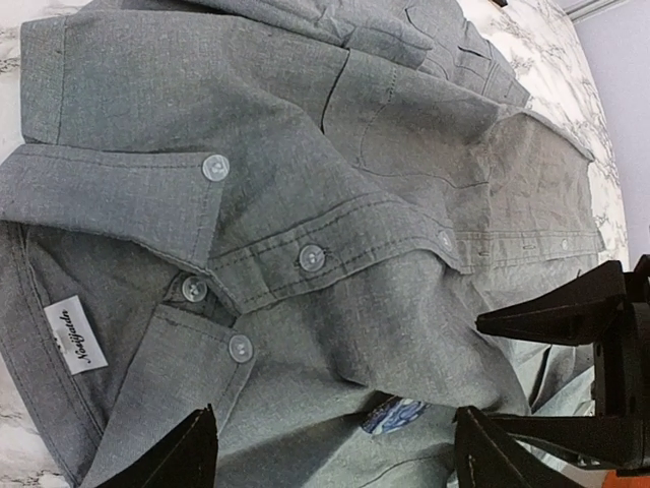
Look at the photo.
Estimate the distance from the camera to point <139, 342>. Answer in inches. No need to be exact. Digits only.

5

I need to know which is nearer the camera, point <377, 107> or point <140, 450>.

point <140, 450>

Are the camera and point <347, 193> less than 11 inches apart? Reply YES or NO.

YES

Let me know the depth of point <111, 189>. Answer in inches. No need to be exact. Digits only.

5

For the log: distance between point <569, 243> and point <111, 189>? Answer in inches. No need to be exact. Digits only.

17

Can you tell if point <238, 34> is closer to the camera than point <569, 243>? Reply YES or NO.

YES

